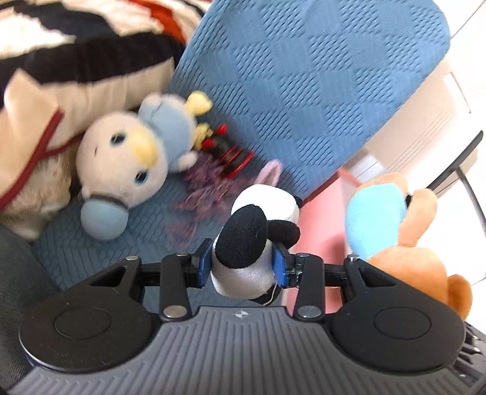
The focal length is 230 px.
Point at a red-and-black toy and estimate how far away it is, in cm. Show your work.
Position in the image: (231, 152)
Edge pixels: (210, 135), (243, 167)
Span in the image = √((243 - 210)² + (167 - 135)²) = 46 px
Real span ≈ 8.5 cm
Depth = focal length × real span / span in the image = 230 × 8.5 / 46 = 42.5 cm
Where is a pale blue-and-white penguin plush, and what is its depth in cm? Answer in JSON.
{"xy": [127, 160], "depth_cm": 23.7}
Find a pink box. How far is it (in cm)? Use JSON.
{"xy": [321, 218], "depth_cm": 41.2}
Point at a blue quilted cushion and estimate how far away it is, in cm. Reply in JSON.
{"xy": [304, 75], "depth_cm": 32.2}
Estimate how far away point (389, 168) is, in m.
0.475
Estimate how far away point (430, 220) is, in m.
0.163
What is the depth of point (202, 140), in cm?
39.8
